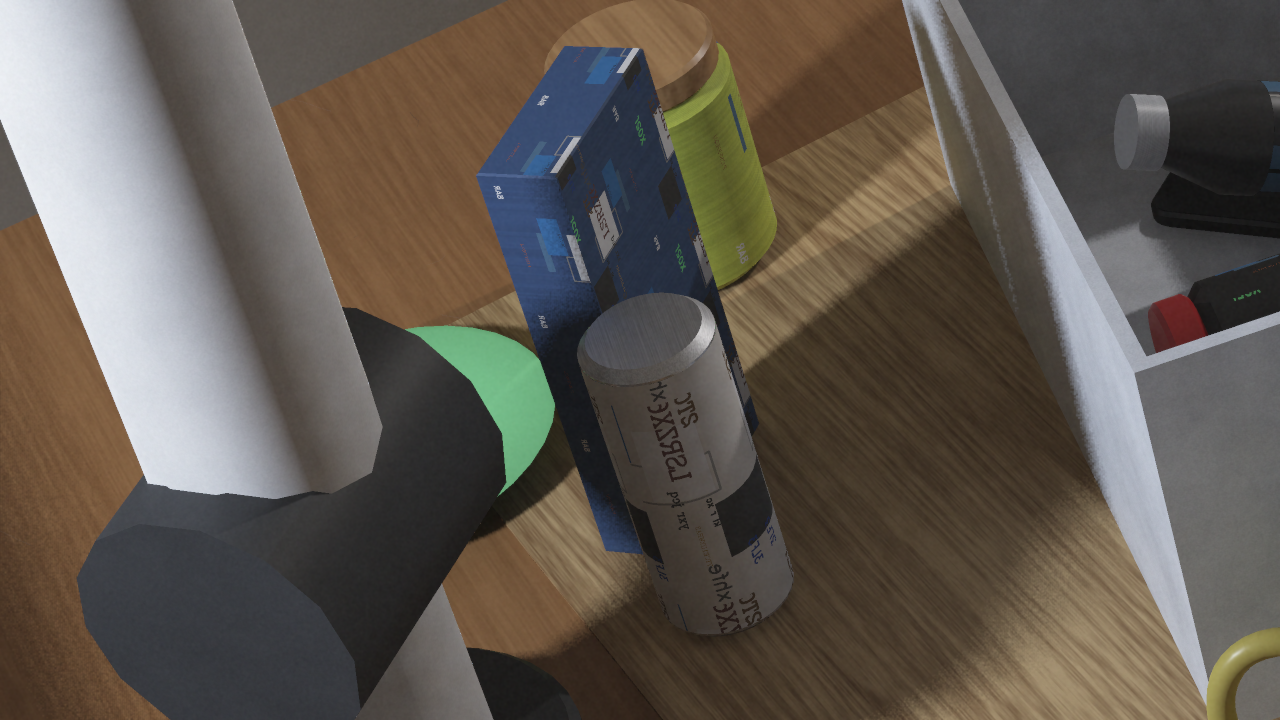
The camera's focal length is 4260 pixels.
In this photo, does the can near column 686, row 463 lie less than 10 ft from the point the shot was taken from? Yes or no?

yes

Are the camera and the bottle near column 1206, row 136 separated by more than 10 ft? Yes or no?

no

Using depth, how far is the bottle near column 1206, row 136 from the can near column 686, row 463?

approx. 0.8 ft

So which is further, point column 910, row 450 or point column 89, row 153?

point column 910, row 450

i need the depth for point column 1110, row 168

approx. 5.9 ft

Tell me the distance from the camera to point column 339, row 37.

approx. 12.4 ft

Please verify whether the lens is less than 3 ft from point column 937, row 631. Yes or no?

no

